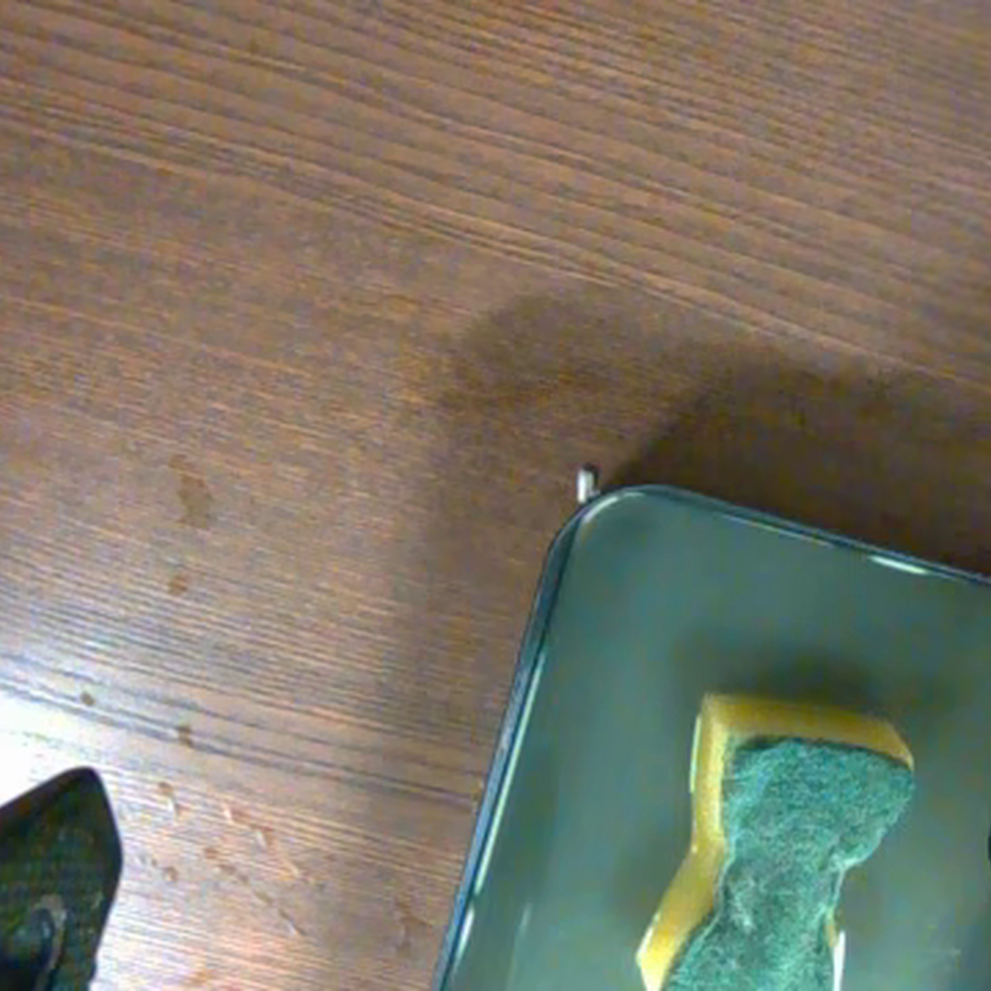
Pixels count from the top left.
approach-axis distance from the fingertips to the sponge (centimeters):
11.0
the sponge side relative to gripper (left/right):
right
